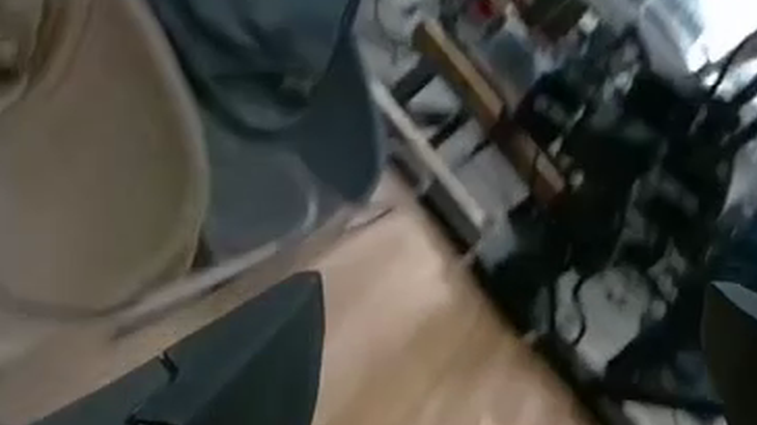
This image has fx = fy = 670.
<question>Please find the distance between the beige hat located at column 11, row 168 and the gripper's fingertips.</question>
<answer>24.5 centimetres</answer>
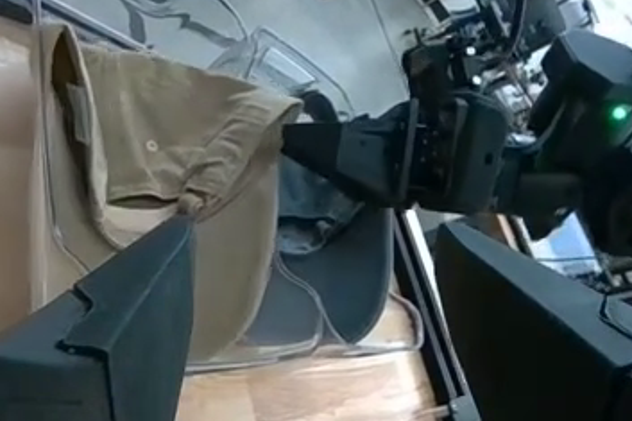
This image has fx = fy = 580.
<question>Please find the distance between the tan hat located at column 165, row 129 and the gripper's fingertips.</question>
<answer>31.5 centimetres</answer>
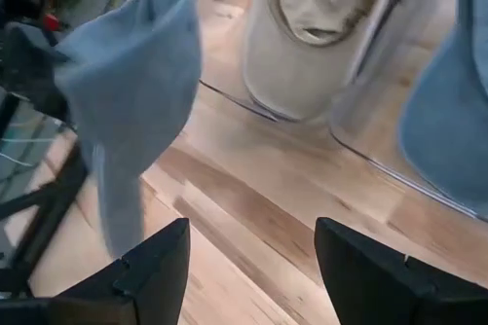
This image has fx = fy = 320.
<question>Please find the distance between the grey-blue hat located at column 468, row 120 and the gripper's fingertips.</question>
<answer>26.1 centimetres</answer>
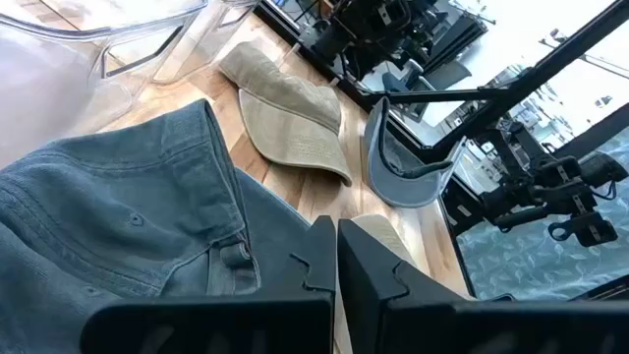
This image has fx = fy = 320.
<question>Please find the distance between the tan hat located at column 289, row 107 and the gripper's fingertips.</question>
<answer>33.5 centimetres</answer>
